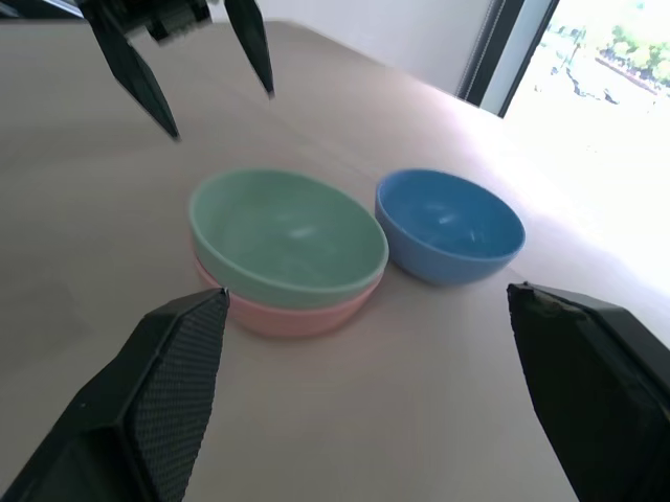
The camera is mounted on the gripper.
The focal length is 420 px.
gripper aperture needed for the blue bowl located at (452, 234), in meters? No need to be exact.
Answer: 0.12 m
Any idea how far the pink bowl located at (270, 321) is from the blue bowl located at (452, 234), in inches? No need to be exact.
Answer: 8 in
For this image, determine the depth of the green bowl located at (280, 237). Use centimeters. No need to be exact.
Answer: 32 cm
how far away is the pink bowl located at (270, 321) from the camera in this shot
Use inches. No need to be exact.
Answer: 10 in
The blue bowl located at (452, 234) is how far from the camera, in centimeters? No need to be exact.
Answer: 38 cm
